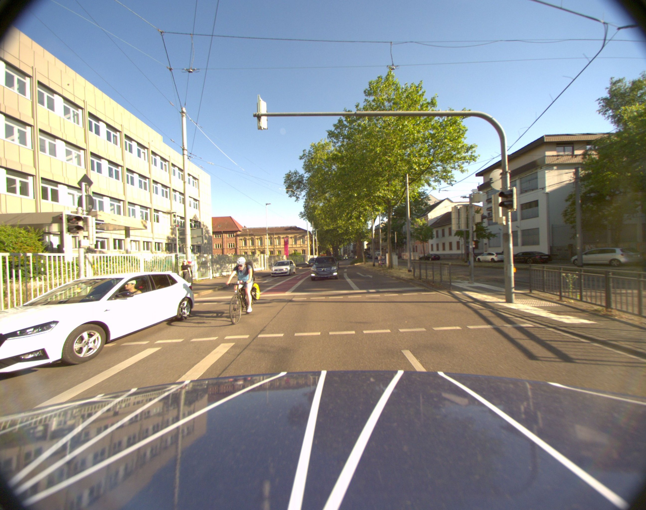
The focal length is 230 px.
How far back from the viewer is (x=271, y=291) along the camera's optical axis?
11.7 m

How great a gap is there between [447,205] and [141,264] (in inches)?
2580

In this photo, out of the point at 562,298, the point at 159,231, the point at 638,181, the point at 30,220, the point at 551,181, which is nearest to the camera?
the point at 562,298

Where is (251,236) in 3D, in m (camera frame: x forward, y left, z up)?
(77.82, 25.11, 7.18)

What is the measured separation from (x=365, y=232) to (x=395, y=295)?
20.4 meters

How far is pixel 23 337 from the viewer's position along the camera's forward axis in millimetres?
3256

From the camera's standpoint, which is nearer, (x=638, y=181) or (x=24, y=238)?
(x=24, y=238)

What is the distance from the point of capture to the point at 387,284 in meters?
12.1

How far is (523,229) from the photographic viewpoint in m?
32.5

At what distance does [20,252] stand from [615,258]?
38.2 metres

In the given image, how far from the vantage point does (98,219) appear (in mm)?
16840

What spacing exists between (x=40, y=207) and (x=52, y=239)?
10.2ft

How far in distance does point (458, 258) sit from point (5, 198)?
2425 inches

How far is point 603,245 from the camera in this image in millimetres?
23497

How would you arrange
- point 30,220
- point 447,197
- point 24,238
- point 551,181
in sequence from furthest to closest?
point 447,197 > point 551,181 > point 30,220 > point 24,238

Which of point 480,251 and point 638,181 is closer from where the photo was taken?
point 638,181

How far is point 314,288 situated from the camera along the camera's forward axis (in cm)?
1176

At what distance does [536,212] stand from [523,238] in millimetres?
3837

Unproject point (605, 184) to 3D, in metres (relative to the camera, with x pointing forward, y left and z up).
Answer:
(17.14, -21.21, 5.52)

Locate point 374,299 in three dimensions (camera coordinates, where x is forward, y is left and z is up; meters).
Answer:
(8.26, -1.84, -1.53)

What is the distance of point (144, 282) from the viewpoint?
5.37m

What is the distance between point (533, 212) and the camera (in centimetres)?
3081

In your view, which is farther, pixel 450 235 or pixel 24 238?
pixel 450 235
